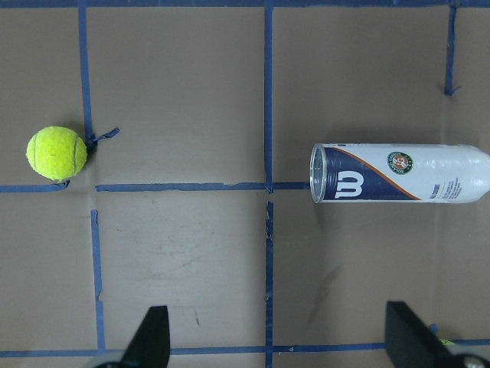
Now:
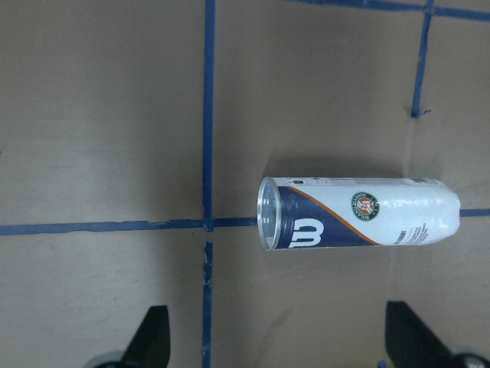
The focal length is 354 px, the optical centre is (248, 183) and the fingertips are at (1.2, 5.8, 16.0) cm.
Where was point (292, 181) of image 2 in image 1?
[336, 144]
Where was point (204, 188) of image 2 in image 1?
[265, 157]
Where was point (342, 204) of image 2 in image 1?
[379, 160]
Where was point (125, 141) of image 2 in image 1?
[206, 120]
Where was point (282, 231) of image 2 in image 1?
[328, 183]
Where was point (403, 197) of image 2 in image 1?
[436, 155]
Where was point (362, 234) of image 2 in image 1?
[398, 186]
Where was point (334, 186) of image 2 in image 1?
[373, 147]
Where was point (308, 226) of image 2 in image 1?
[350, 177]
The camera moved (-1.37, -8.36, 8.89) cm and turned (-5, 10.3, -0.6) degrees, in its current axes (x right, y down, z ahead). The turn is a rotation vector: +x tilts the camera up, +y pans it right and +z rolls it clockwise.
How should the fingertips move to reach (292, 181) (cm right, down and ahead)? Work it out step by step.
Match in image 1: (336, 144)
Lens distortion: small
Corrected for the turn = (336, 144) rotated by (5, -10.3, 0.6) degrees = (272, 114)
Parallax in y = 114 − 181 = -67 px
Pixels from centre = 114 − 183 = -69 px
Depth = (focal length × move down − pixels from centre × move ahead) / parallax = (354 × (-8.36) − (-69) × 8.89) / (-67) = (-2959.44 − (-613.41)) / (-67) = -2346.03 / (-67) = 35.0 cm
Right of the camera = (x − centre x) × depth / focal length = (292 − 248) × 35.0 / 354 = 4.4 cm
Down from the camera = (y − centre y) × depth / focal length = (181 − 183) × 35.0 / 354 = -0.2 cm
From the fingertips = (right, down, depth) − fingertips = (4.4, -0.2, 35.0) − (1.2, 5.8, 16.0) = (3.2, -6.0, 19.0) cm
Is that point where the fingertips would close? no
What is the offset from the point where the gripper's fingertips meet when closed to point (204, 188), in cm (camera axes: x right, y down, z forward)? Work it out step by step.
Match in image 1: (265, 157)
Lens distortion: small
Corrected for the turn = (265, 157) rotated by (5, -10.3, 0.6) degrees = (201, 125)
Parallax in y = 125 − 188 = -63 px
Pixels from centre = 125 − 183 = -58 px
Depth = (focal length × move down − pixels from centre × move ahead) / parallax = (354 × (-8.36) − (-58) × 8.89) / (-63) = (-2959.44 − (-515.62)) / (-63) = -2443.82 / (-63) = 38.8 cm
Right of the camera = (x − centre x) × depth / focal length = (204 − 248) × 38.8 / 354 = -4.8 cm
Down from the camera = (y − centre y) × depth / focal length = (188 − 183) × 38.8 / 354 = 0.5 cm
From the fingertips = (right, down, depth) − fingertips = (-4.8, 0.5, 38.8) − (1.2, 5.8, 16.0) = (-6.0, -5.3, 22.8) cm
Is that point where the fingertips would close? no
